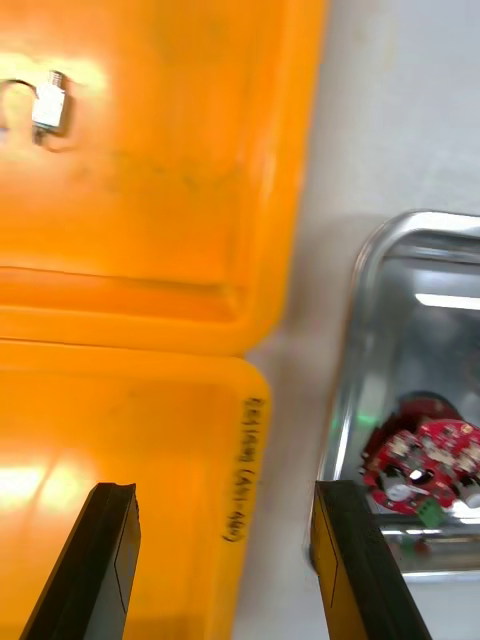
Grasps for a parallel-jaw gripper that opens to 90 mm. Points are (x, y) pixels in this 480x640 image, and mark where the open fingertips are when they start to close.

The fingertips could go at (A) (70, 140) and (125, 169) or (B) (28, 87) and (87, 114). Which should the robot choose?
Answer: B

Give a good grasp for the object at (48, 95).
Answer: [[23, 90], [89, 117]]

